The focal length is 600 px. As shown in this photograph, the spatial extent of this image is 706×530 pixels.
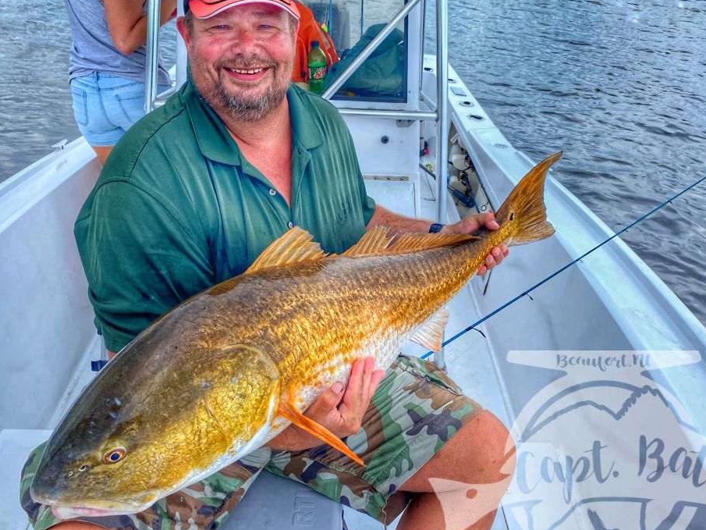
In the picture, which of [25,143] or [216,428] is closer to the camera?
[216,428]

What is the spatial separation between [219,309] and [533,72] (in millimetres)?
13556

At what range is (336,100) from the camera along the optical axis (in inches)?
178

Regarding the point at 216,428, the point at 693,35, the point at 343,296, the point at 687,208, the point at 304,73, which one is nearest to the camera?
the point at 216,428

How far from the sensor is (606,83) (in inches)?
511

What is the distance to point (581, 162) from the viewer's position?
9.64 metres

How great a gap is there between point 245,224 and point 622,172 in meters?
8.73

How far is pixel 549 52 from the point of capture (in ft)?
48.6

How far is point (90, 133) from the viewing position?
145 inches

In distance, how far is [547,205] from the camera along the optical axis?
11.4 ft

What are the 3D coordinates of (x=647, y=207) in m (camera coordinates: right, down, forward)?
(4.03, -0.79, 8.25)

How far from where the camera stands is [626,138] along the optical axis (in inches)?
412

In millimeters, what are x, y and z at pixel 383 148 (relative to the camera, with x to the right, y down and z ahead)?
(236, -905, 4688)

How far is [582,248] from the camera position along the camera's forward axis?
2943mm

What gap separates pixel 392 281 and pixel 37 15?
51.8ft

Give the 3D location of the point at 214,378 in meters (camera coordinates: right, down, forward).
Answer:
(-0.31, 0.26, 1.36)

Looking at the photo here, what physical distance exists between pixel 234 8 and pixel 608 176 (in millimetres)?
8332

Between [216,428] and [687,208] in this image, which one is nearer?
[216,428]

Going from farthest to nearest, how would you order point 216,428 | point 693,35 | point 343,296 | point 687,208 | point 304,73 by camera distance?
point 693,35
point 687,208
point 304,73
point 343,296
point 216,428

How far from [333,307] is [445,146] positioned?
2102 mm

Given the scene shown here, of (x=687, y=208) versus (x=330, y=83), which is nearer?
(x=330, y=83)

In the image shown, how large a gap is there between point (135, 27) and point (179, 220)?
7.27 feet

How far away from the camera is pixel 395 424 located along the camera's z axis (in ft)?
6.40
